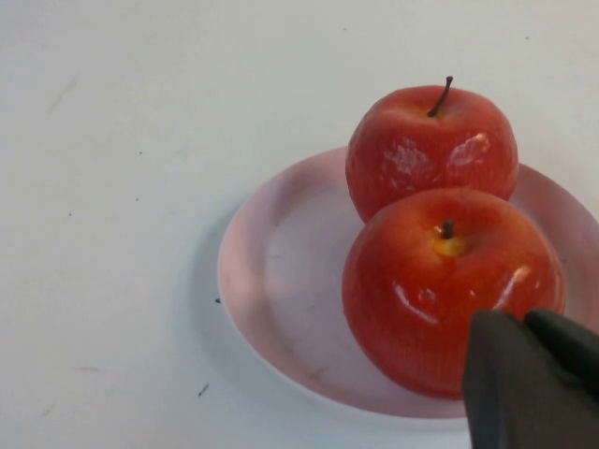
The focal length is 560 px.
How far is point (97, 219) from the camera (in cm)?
34.6
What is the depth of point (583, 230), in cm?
27.3
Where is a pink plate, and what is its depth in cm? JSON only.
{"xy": [287, 238], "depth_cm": 31.2}
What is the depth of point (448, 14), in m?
0.515
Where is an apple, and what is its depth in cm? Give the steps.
Location: (447, 253)
Endpoints: (363, 351), (525, 216)
Span in the image = √((525 − 363)² + (351 − 216)²) = 211 px
Real span ≈ 7.8 cm
Depth = focal length × real span / span in the image = 560 × 7.8 / 211 = 20.7 cm
